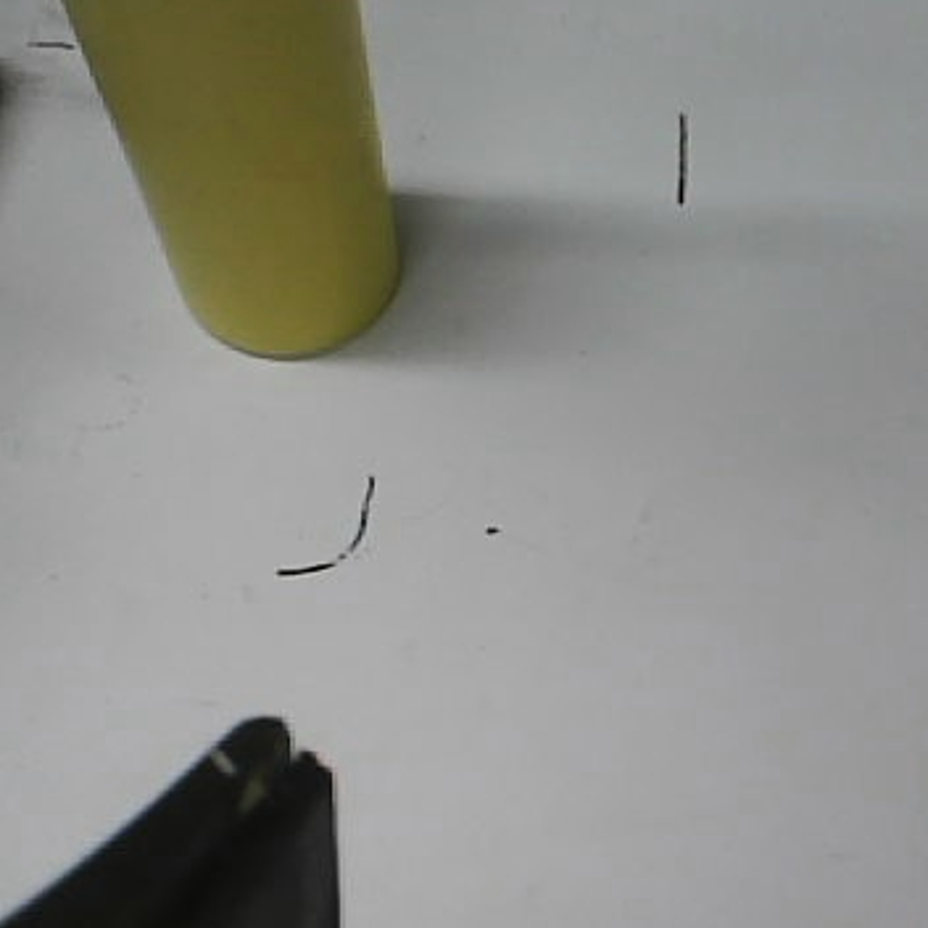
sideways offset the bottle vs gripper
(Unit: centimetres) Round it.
Estimate: 8cm left.
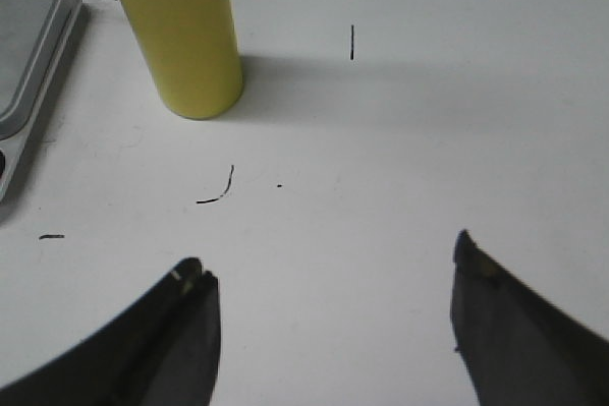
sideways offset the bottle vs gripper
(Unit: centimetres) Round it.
Estimate: 9cm left.
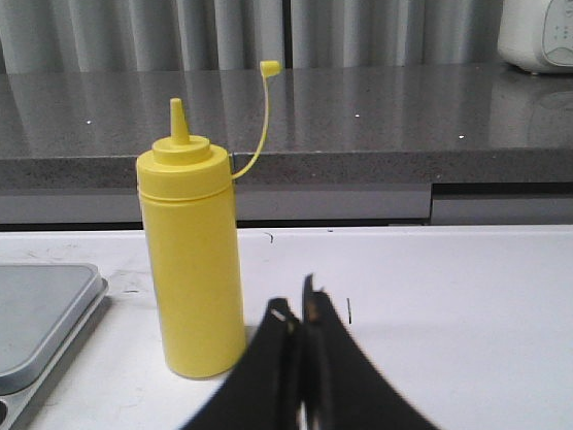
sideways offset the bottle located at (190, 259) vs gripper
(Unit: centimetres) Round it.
Estimate: 7cm left.
